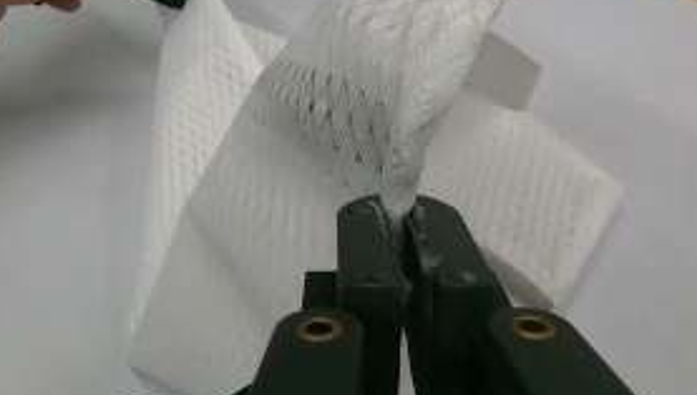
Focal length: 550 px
**Question:** How far is the spot at (86,61) from me, looking through this camera (metres)? Tell me briefly.
**Answer:** In camera coordinates, the spot at (86,61) has a depth of 0.384 m.

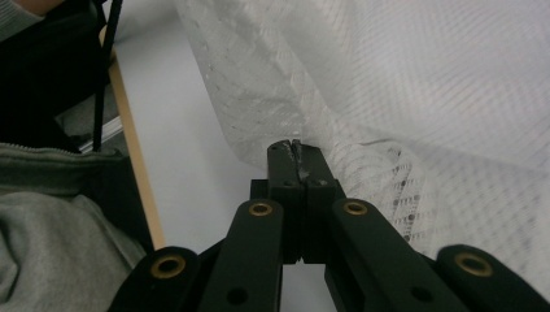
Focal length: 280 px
**Question:** How far is the spot at (326,287) from me, looking through this camera (metres)? Tell me briefly.
**Answer:** In camera coordinates, the spot at (326,287) has a depth of 0.162 m.

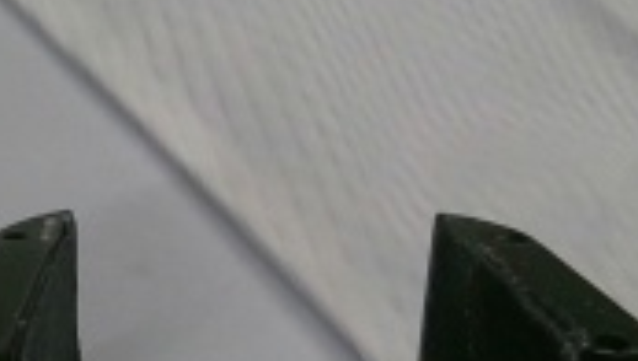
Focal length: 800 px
**Question:** How far is the spot at (175,326) from me, looking through this camera (metres)? Tell me briefly.
**Answer:** In camera coordinates, the spot at (175,326) has a depth of 0.145 m.

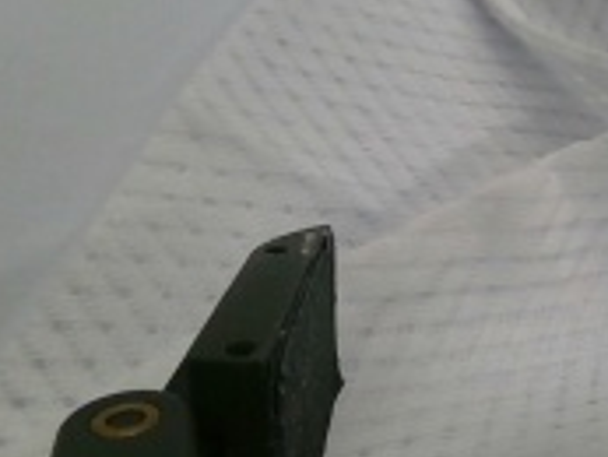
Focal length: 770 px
**Question:** How far is the spot at (93,230) from me, looking through this camera (metres)? Tell me briefly.
**Answer:** In camera coordinates, the spot at (93,230) has a depth of 0.143 m.

